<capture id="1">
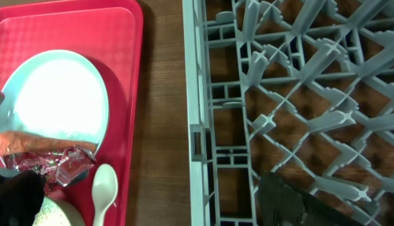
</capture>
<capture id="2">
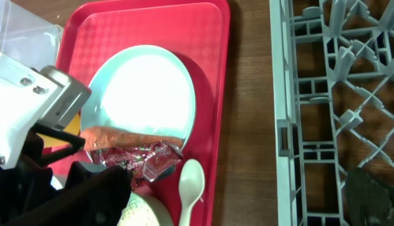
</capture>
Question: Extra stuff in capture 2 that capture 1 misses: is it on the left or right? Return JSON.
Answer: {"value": "left"}

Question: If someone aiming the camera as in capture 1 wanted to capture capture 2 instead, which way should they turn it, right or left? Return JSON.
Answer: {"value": "left"}

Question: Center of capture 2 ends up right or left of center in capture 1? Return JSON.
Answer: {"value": "left"}

